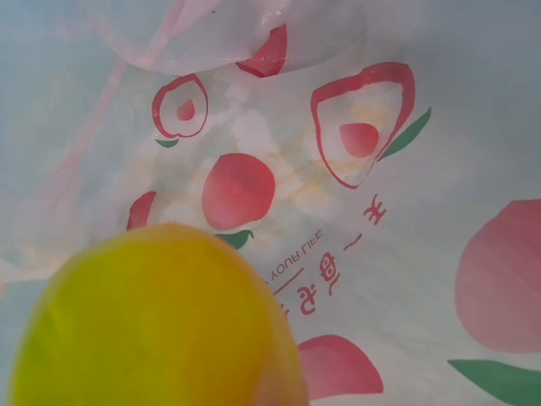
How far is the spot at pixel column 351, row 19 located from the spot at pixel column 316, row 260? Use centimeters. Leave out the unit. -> 13
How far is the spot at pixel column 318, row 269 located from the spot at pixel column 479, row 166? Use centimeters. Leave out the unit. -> 9
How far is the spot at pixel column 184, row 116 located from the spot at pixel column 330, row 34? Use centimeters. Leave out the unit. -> 11
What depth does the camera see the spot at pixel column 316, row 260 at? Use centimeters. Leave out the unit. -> 24
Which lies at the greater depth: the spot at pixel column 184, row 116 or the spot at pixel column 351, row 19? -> spot at pixel column 184, row 116
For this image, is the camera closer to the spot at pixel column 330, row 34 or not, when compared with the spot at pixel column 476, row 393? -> no
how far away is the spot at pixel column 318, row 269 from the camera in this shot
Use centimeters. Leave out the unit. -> 24
